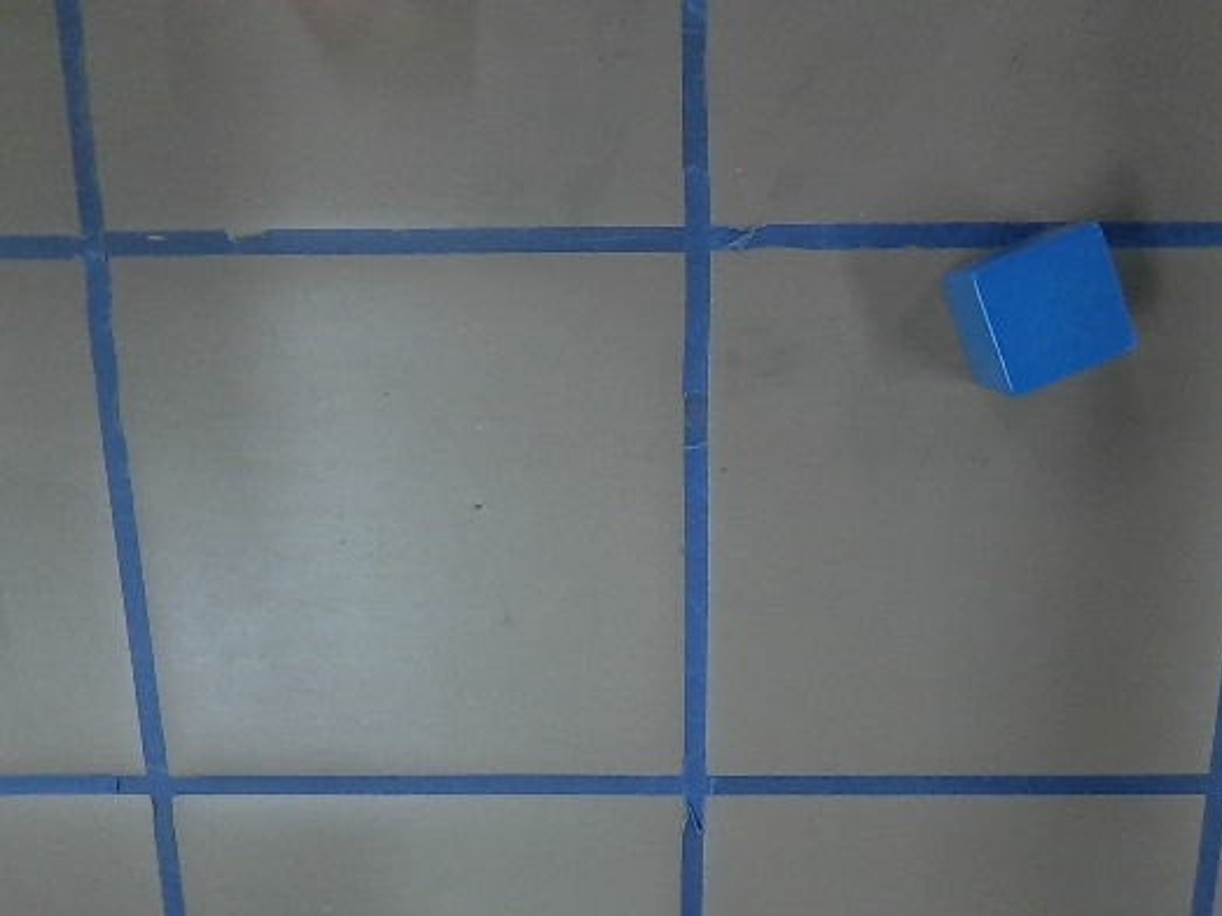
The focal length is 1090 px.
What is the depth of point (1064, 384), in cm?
45.2
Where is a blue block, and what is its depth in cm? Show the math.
Pixel: (1038, 309)
Edges: (964, 341), (1119, 280)
Span in pixels = sqrt((1119 - 964)**2 + (341 - 280)**2) = 167 px
Physical span ~ 5.9 cm
Depth = focal length * physical span / span in pixels = 1090 * 5.9 / 167 = 38.5 cm
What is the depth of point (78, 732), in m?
0.495
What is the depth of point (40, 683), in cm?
48.9
